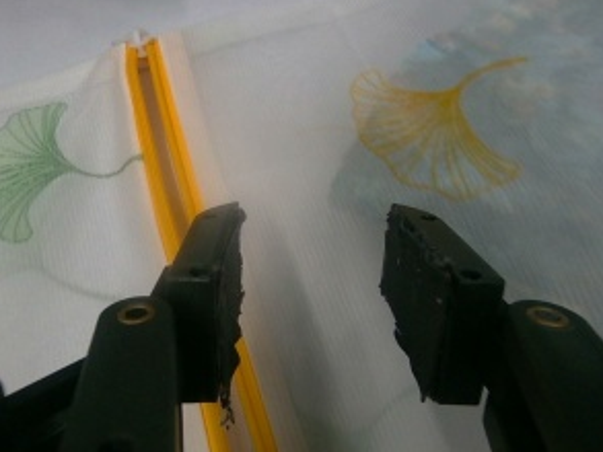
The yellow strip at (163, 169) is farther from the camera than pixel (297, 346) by 2.0 centimetres.
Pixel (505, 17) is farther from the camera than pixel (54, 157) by 2.6 centimetres.
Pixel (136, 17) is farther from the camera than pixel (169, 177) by 3.5 centimetres.
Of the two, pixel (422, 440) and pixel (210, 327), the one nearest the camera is pixel (210, 327).
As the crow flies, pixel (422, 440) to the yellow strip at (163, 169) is 11.1 centimetres.
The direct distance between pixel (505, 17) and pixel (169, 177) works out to 13.9 centimetres.
